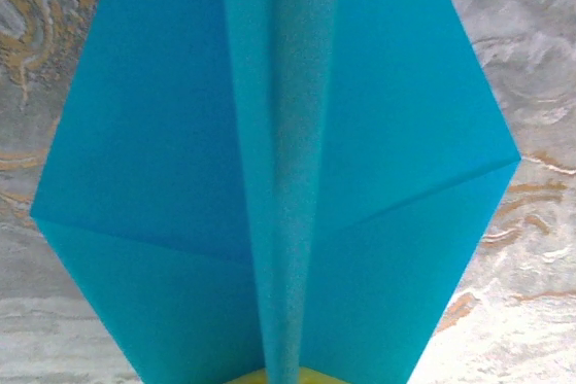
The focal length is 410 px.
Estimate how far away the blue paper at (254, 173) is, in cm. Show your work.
True size ≈ 8.5 cm
Opposite edges: (72, 85), (460, 274)
Apparent size = √((460 - 72)² + (274 - 85)²) = 432 px
Distance = focal length × true size / apparent size = 410 × 8.5 / 432 = 8.1 cm
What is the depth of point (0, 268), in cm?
8.8
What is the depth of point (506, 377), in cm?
11.4
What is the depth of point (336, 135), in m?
0.075
